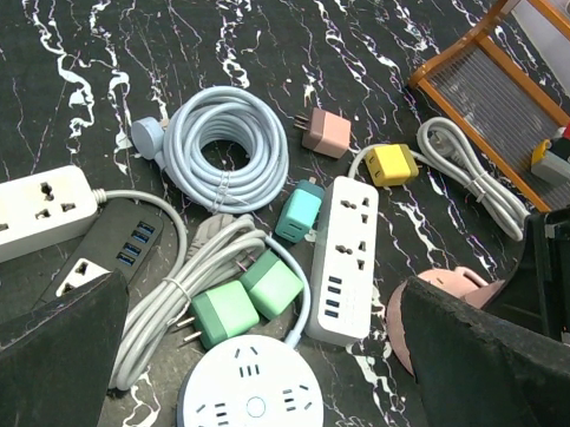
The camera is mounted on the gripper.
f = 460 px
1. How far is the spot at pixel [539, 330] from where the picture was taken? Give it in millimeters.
347 millimeters
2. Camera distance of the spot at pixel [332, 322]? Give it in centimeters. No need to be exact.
38 centimeters
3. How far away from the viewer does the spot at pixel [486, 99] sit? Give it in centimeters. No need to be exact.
65 centimeters
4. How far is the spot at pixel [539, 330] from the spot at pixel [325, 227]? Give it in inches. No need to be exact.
8 inches
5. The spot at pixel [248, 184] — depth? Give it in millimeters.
413 millimeters
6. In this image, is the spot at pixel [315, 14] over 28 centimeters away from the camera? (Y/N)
Y
